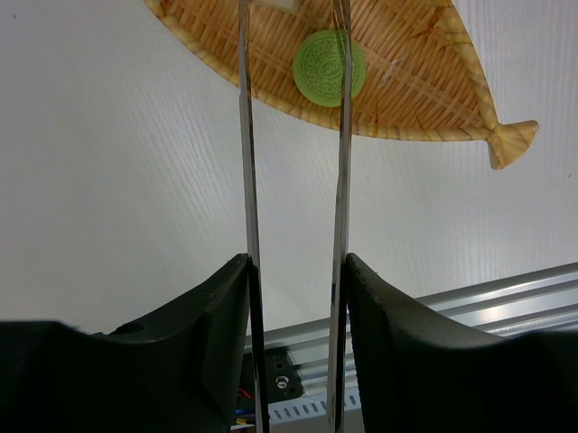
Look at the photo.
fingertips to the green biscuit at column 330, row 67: 5 inches
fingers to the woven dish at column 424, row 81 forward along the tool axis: 5 inches
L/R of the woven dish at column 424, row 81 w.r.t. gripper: right
